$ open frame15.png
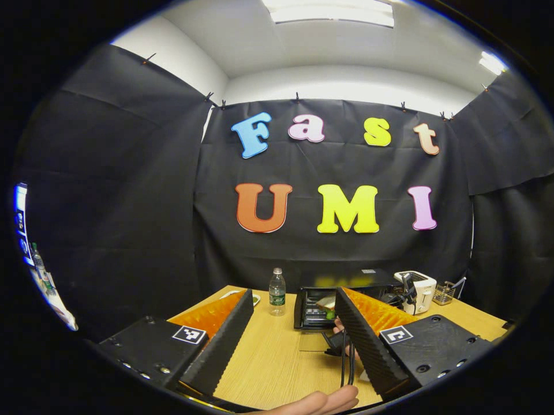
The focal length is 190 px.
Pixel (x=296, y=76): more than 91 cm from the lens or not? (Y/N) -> Y
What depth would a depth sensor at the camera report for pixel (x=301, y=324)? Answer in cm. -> About 46.1 cm
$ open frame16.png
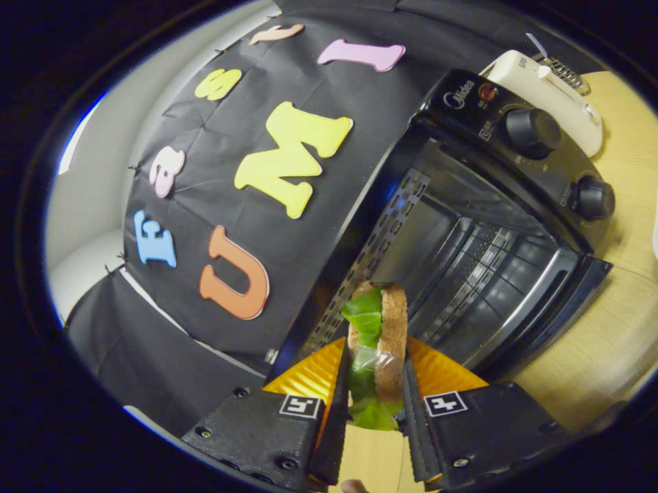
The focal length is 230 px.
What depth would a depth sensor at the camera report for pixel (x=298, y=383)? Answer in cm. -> About 8.3 cm
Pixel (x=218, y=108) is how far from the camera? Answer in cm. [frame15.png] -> About 113.4 cm
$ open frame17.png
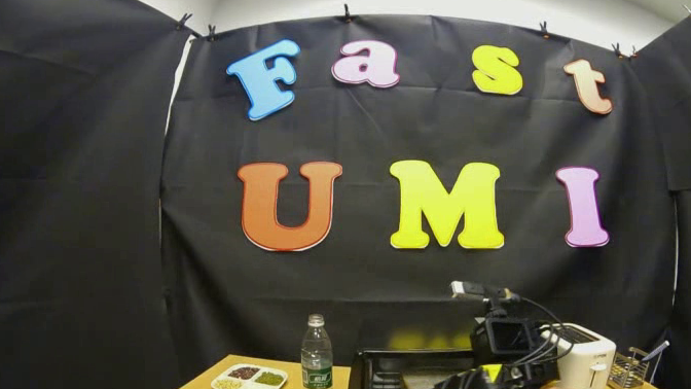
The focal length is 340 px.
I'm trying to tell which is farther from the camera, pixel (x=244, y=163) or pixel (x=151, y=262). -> Pixel (x=244, y=163)
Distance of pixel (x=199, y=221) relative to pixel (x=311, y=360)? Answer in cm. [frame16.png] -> About 78.1 cm
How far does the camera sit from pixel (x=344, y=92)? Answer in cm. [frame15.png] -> About 109.0 cm
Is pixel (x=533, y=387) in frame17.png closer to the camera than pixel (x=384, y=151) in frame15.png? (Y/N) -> Y
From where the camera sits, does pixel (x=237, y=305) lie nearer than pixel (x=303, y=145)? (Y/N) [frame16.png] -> N
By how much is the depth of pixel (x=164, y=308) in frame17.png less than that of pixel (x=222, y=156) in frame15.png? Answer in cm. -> 22.7 cm
